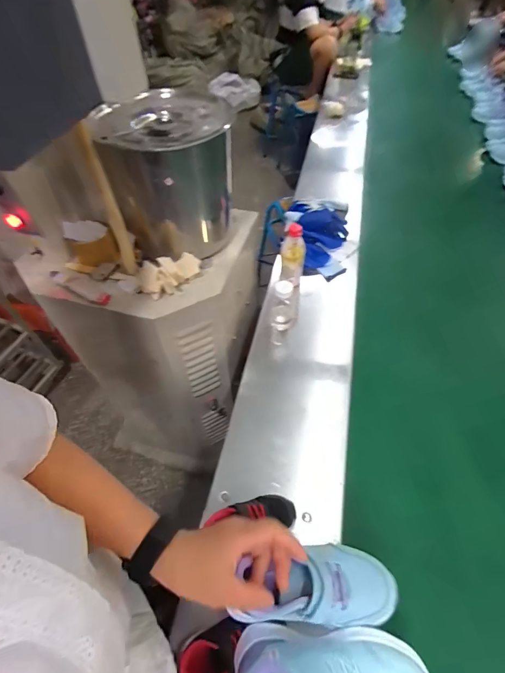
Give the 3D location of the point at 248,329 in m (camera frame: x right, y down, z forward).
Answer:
(-0.013, -0.020, 1.007)

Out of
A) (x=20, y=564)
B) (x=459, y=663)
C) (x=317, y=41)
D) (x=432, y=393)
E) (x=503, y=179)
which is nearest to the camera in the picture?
(x=20, y=564)

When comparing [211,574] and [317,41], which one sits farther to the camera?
[317,41]

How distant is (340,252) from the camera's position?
103.2 centimetres

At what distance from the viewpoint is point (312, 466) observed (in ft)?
2.242

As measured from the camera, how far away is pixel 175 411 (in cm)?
103.4

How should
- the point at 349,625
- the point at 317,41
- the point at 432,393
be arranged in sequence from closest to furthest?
1. the point at 349,625
2. the point at 432,393
3. the point at 317,41

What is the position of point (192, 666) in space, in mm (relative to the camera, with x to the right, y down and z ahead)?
(-80, 437, 443)

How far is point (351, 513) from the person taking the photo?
791mm

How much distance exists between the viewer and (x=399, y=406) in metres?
0.821

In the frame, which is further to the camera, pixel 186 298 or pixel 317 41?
pixel 317 41

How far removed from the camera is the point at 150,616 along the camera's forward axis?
346mm

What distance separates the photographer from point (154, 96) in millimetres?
681

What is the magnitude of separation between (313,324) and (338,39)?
1.789 meters

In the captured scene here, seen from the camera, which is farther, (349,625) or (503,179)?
(503,179)

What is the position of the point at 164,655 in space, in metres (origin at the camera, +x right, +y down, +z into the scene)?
(-0.083, 0.300, 0.315)

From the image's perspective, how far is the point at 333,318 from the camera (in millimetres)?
2320

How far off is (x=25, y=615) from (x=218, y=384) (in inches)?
30.51

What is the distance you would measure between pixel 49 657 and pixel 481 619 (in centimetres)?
76.2

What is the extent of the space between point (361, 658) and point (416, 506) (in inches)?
20.67

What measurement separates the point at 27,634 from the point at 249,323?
2.831 feet

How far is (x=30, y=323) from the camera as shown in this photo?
1474mm

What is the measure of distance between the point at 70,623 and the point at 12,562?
50mm
